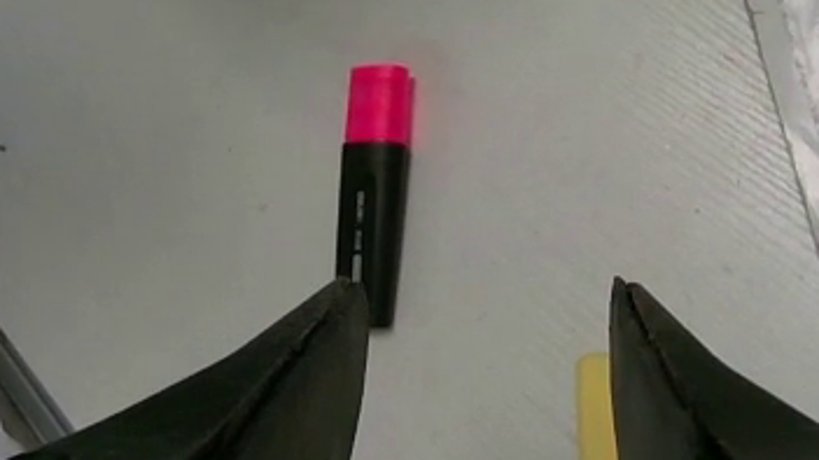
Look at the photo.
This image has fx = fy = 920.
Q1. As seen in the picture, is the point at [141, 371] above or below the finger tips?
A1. Below

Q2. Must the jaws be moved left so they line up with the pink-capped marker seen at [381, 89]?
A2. Yes

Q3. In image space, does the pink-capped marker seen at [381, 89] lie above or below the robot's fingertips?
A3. Above

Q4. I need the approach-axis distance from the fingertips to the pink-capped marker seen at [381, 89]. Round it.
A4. 18 cm

